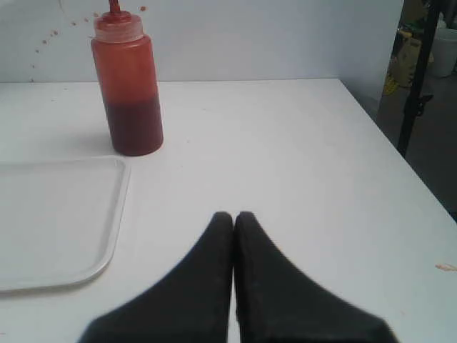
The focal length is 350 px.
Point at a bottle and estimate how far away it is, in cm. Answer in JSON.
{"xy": [121, 46], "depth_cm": 41.7}
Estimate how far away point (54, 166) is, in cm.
45.0
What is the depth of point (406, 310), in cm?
28.9
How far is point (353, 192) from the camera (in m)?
0.415
